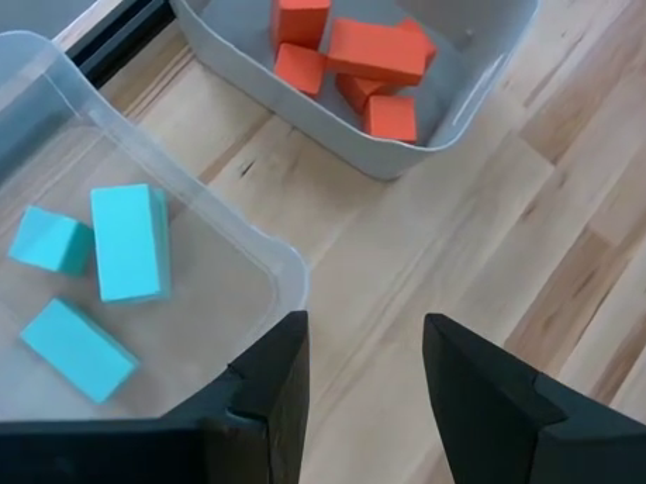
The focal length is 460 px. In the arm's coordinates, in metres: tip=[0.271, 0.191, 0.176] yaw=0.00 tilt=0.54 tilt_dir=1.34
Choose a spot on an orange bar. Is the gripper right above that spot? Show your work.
Orange bar: pixel (377, 51)
Spot straight below the gripper: (315, 339)
Gap right in the image ≈ 0.033 m
Gap up in the image ≈ 0.173 m
Image right, in the arm's axes = (cos(yaw), sin(yaw)) = (cos(0.00), sin(0.00)) = (1.000, 0.000)
Image up, in the arm's axes = (-sin(yaw), cos(yaw)) = (0.000, 1.000)
Move = gap right × image right + gap up × image up = 0.033 × (1.000, 0.000) + 0.173 × (0.000, 1.000) = (0.033, 0.173) m
Target = tip + move = (0.271, 0.191) + (0.033, 0.173) = (0.304, 0.364) m
Length of the move = √(0.033² + 0.173²) = 0.176 m
Lined up (within 0.02 m)? 0.176 ≥ 0.02, so no
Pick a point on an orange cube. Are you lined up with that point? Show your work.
Orange cube: pixel (389, 118)
Spot straight below the gripper: (315, 339)
Gap right in the image ≈ 0.044 m
Gap up in the image ≈ 0.138 m
Image right, in the arm's axes = (cos(yaw), sin(yaw)) = (cos(0.00), sin(0.00)) = (1.000, 0.000)
Image up, in the arm's axes = (-sin(yaw), cos(yaw)) = (0.000, 1.000)
Move = gap right × image right + gap up × image up = 0.044 × (1.000, 0.000) + 0.138 × (0.000, 1.000) = (0.044, 0.138) m
Target = tip + move = (0.271, 0.191) + (0.044, 0.138) = (0.315, 0.329) m
Length of the move = √(0.044² + 0.138²) = 0.145 m
Lined up (within 0.02 m)? 0.145 ≥ 0.02, so no
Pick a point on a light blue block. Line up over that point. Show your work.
Light blue block: pixel (79, 349)
Spot straight below the gripper: (315, 339)
Gap right in the image ≈ -0.135 m
Gap up in the image ≈ -0.005 m
Image right, in the arm's axes = (cos(yaw), sin(yaw)) = (cos(0.00), sin(0.00)) = (1.000, 0.000)
Image up, in the arm's axes = (-sin(yaw), cos(yaw)) = (0.000, 1.000)
Move = gap right × image right + gap up × image up = -0.135 × (1.000, 0.000) + (-0.005) × (0.000, 1.000) = (-0.135, -0.005) m
Target = tip + move = (0.271, 0.191) + (-0.135, -0.005) = (0.136, 0.186) m
Length of the move = √((-0.135)² + (-0.005)²) = 0.135 m
Lined up already (within 0.02 m)? 0.135 ≥ 0.02, so no
